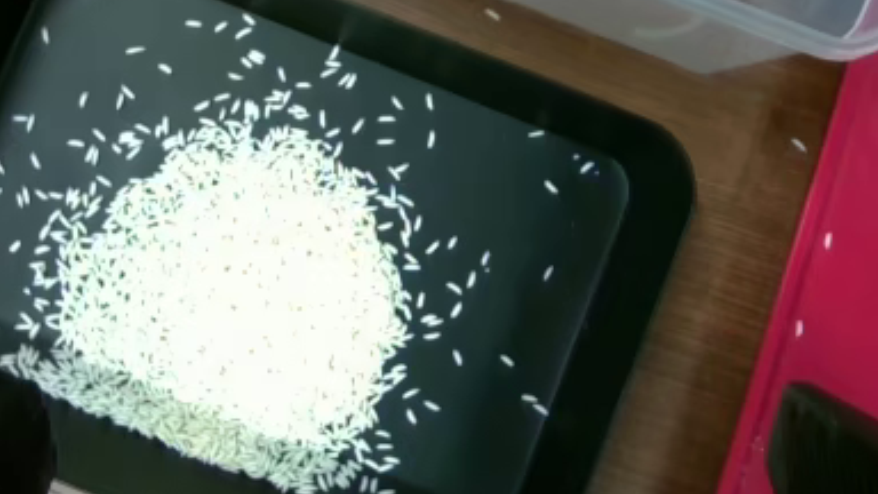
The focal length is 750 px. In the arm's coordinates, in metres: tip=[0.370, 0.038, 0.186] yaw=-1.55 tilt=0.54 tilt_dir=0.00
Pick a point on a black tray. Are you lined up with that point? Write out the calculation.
Black tray: pixel (495, 467)
Where the gripper would land: (407, 288)
Offset right in the picture ≈ 0.035 m
Offset up in the picture ≈ -0.068 m
Picture right, in the arm's axes = (cos(yaw), sin(yaw)) = (cos(-1.55), sin(-1.55)) = (0.021, -1.000)
Picture up, in the arm's axes = (-sin(yaw), cos(yaw)) = (1.000, 0.021)
Move = offset right * picture right + offset up * picture up = 0.035 * (0.021, -1.000) + (-0.068) * (1.000, 0.021) = (-0.067, -0.036) m
Target = tip + move = (0.370, 0.038) + (-0.067, -0.036) = (0.303, 0.002) m
Distance to move = sqrt((-0.067)^2 + (-0.036)^2) = 0.076 m
Lined up (within 0.02 m)? 0.076 >= 0.02, so no
